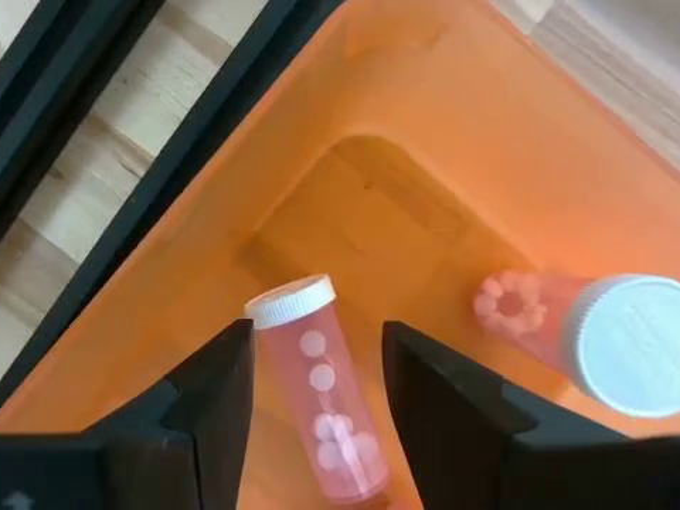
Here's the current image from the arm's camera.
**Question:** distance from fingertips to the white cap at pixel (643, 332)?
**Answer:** 6.3 cm away.

